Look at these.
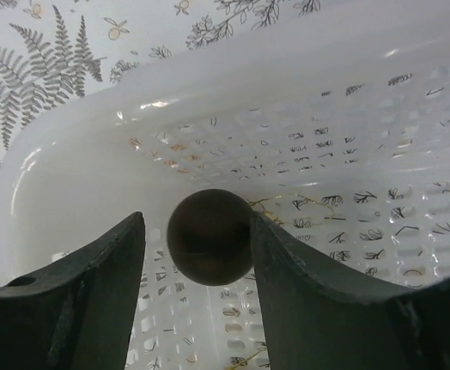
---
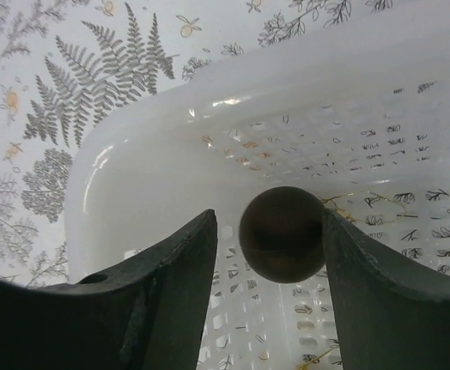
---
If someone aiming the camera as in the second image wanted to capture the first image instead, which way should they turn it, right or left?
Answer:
Right
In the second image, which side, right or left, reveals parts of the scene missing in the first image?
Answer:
Left
